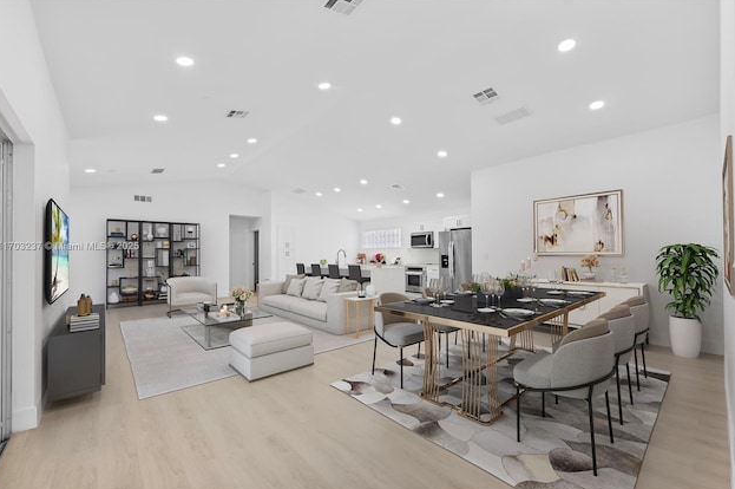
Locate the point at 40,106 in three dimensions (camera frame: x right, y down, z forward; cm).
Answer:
(-254, -107, 262)

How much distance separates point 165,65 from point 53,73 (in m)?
0.93

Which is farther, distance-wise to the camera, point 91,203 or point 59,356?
point 91,203

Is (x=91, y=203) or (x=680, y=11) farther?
(x=91, y=203)

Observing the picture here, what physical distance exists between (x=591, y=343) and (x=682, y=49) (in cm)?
291

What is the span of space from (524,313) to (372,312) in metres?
3.05

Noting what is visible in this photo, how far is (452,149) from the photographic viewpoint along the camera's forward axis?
5673 mm

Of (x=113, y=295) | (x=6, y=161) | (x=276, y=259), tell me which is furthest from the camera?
(x=276, y=259)

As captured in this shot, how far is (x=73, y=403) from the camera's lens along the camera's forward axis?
2.81 meters

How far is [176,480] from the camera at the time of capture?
1.88 meters

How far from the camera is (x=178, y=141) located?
16.8ft

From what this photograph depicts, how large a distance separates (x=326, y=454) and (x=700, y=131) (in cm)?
537

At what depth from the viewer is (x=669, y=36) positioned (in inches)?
112

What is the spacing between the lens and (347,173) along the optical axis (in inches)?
301

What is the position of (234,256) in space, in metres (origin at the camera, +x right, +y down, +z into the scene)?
(-4.14, 0.39, 10.44)

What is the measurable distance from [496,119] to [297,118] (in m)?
2.78

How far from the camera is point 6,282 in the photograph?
7.55ft

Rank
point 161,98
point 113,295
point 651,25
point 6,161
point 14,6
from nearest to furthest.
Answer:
point 14,6 < point 6,161 < point 651,25 < point 161,98 < point 113,295

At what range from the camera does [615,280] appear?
4.66 meters

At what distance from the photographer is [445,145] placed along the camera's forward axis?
5586 mm

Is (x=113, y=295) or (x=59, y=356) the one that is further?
(x=113, y=295)

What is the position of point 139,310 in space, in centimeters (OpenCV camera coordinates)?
(-485, 140, 714)

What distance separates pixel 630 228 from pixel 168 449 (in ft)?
18.5
